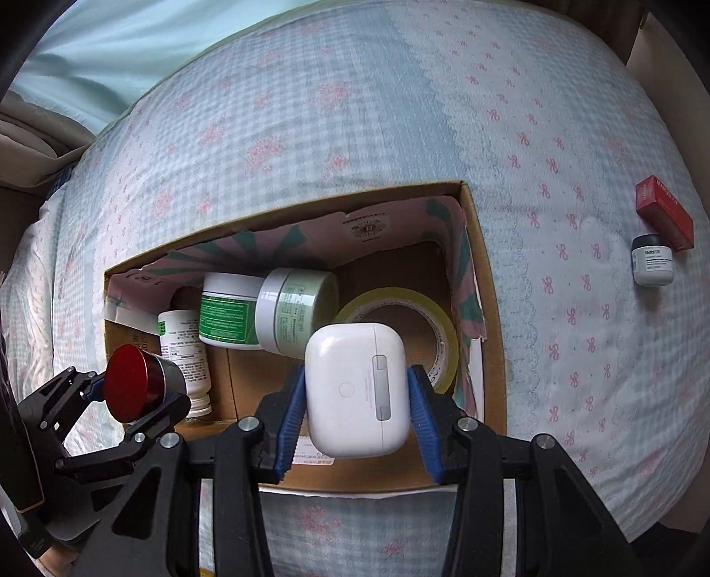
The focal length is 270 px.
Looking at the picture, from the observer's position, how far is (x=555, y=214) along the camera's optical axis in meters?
0.195

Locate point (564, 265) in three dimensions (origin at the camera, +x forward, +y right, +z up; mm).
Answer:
(194, 193, 35)

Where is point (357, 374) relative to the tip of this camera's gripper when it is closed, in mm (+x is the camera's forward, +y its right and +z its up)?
(-26, 0, 9)

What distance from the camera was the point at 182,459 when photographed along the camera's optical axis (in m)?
0.057

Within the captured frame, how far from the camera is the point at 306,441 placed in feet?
0.592

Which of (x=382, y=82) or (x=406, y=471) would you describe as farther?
(x=382, y=82)

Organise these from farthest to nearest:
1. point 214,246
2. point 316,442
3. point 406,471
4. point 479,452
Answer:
1. point 214,246
2. point 406,471
3. point 316,442
4. point 479,452

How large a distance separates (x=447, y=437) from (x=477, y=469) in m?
0.016

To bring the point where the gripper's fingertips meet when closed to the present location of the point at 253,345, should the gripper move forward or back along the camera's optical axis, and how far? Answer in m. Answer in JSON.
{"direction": "forward", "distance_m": 0.064}

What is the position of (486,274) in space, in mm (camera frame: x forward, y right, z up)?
(121, 64, 14)

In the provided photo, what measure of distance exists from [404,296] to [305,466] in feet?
0.440

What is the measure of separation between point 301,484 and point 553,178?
332 millimetres

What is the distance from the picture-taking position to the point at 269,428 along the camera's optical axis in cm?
7.5

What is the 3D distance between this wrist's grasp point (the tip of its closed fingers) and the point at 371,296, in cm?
7.4

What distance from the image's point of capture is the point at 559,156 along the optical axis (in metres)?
0.191

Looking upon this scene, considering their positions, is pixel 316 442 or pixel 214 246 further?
pixel 214 246

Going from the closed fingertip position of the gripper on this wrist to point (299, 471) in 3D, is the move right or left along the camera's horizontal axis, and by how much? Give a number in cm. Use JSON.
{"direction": "left", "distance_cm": 3.7}

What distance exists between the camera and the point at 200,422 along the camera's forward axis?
0.236 metres

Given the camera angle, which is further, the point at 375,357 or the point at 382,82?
the point at 382,82

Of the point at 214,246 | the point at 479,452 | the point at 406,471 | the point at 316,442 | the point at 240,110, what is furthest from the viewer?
the point at 240,110

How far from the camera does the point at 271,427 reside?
7.5cm

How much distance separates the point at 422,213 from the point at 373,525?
0.951 feet

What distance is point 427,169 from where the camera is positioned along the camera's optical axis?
220mm

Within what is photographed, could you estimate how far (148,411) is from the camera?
119 millimetres

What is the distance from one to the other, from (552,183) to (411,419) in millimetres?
254

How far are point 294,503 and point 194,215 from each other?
1.135ft

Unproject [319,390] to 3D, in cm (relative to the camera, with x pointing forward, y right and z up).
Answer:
(10.2, -1.4, -3.4)
